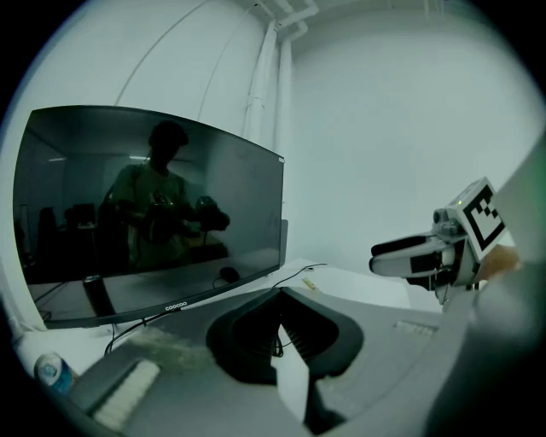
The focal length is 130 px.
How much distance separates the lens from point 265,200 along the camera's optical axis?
0.343 meters

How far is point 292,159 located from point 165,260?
0.878 m

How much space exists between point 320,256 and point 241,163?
67.9 cm

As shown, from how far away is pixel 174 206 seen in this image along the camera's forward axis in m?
0.185

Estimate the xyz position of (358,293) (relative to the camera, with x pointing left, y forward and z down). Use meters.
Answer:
(-0.329, 0.422, 0.289)

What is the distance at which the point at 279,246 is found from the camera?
1.330 ft

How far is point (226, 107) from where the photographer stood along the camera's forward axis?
17.13 inches

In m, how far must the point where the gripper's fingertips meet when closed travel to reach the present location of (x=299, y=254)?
0.758

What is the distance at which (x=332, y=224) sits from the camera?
0.695m

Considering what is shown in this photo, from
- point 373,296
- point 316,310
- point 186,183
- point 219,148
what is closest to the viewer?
point 316,310

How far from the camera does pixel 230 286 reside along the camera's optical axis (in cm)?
28.2

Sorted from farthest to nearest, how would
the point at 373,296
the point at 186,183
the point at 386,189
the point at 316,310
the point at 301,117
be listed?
1. the point at 301,117
2. the point at 386,189
3. the point at 373,296
4. the point at 186,183
5. the point at 316,310

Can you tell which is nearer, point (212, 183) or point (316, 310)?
point (316, 310)

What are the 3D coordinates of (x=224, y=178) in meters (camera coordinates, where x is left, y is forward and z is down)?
(0.107, 0.250, -0.088)

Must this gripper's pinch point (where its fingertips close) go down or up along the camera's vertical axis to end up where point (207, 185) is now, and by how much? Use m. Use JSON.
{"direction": "up", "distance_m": 0.121}

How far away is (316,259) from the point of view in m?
0.759

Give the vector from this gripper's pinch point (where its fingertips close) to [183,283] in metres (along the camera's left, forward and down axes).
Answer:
(0.185, 0.091, 0.068)

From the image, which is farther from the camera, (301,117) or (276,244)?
(301,117)

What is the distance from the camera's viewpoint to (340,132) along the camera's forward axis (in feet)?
2.048

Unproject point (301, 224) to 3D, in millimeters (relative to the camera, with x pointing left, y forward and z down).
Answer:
(-163, 818, 27)

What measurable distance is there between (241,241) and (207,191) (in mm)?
136

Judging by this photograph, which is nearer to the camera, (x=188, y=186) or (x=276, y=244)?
(x=188, y=186)

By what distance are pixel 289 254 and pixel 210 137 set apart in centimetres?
79.6

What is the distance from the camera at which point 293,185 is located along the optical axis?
0.838 metres

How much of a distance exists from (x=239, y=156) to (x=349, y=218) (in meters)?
0.618

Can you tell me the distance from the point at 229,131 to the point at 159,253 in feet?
1.751

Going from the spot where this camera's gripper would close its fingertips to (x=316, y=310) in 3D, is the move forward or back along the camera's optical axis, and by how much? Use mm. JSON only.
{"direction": "back", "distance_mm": 45}
